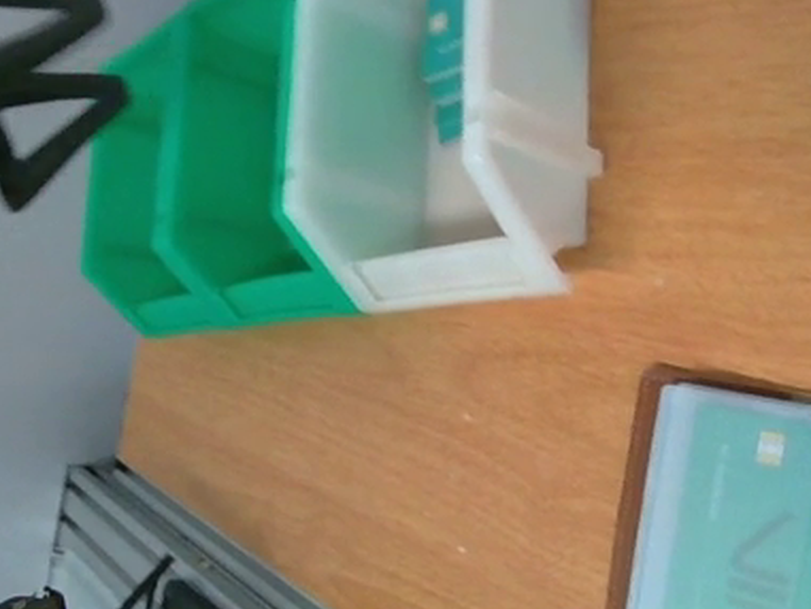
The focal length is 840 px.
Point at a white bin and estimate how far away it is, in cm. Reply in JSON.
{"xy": [420, 222], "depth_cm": 41.9}
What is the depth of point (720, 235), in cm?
30.8
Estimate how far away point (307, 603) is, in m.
0.470
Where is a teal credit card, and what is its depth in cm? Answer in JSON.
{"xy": [750, 484], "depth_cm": 27.9}
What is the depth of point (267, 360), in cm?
51.9
